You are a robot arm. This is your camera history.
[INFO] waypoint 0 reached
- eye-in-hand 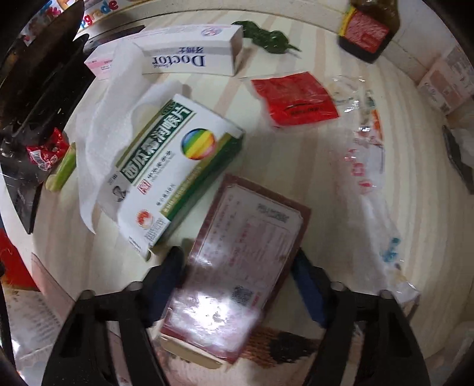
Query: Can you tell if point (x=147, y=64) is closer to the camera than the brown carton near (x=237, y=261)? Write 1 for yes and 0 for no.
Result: 0
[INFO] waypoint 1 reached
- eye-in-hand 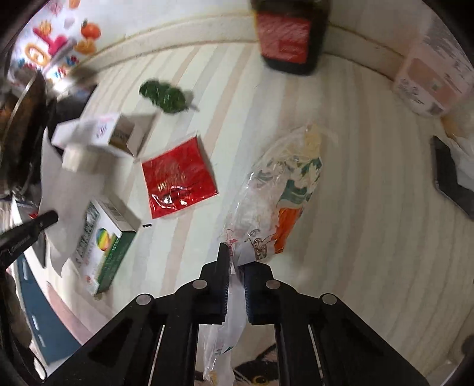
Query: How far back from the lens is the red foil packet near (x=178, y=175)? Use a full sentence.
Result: The scene depth at the red foil packet near (x=178, y=175) is 17.5 cm.
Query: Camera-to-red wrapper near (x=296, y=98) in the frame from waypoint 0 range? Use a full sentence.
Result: The red wrapper near (x=296, y=98) in the frame from waypoint 0 is at a depth of 10.8 cm.
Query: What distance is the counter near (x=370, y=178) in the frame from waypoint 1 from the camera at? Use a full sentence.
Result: The counter near (x=370, y=178) in the frame from waypoint 1 lies at roughly 14.6 cm from the camera.
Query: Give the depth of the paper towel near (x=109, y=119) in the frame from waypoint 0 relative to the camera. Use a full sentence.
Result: The camera sees the paper towel near (x=109, y=119) in the frame from waypoint 0 at a depth of 10.6 cm.
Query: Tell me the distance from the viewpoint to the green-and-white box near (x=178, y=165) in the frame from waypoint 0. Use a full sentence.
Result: From the look of it, the green-and-white box near (x=178, y=165) in the frame from waypoint 0 is 9.2 cm from the camera.
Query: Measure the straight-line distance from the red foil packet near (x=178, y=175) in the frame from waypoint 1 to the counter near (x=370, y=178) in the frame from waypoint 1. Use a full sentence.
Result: A string stretched from the red foil packet near (x=178, y=175) in the frame from waypoint 1 to the counter near (x=370, y=178) in the frame from waypoint 1 would measure 19.4 cm.
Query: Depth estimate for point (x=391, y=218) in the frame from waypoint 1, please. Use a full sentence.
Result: Point (x=391, y=218) in the frame from waypoint 1 has a depth from the camera of 13.6 cm.
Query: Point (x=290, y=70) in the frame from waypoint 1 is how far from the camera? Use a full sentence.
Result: The scene depth at point (x=290, y=70) in the frame from waypoint 1 is 17.3 cm.
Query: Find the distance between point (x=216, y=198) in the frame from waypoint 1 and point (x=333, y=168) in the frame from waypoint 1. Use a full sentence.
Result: The Euclidean distance from point (x=216, y=198) in the frame from waypoint 1 to point (x=333, y=168) in the frame from waypoint 1 measures 11.5 cm.
